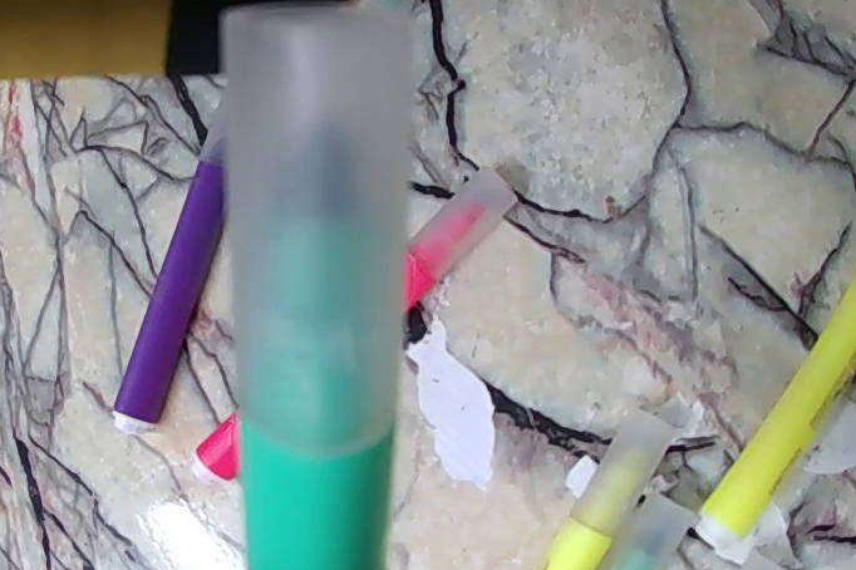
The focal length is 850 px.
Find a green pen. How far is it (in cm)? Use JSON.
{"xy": [319, 79], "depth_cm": 5.8}
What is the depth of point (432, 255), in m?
0.255
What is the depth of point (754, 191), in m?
0.229
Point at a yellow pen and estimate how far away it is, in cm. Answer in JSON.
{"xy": [787, 432], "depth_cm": 19.0}
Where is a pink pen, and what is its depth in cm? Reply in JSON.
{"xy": [481, 204], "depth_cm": 25.5}
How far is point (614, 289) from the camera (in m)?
0.237
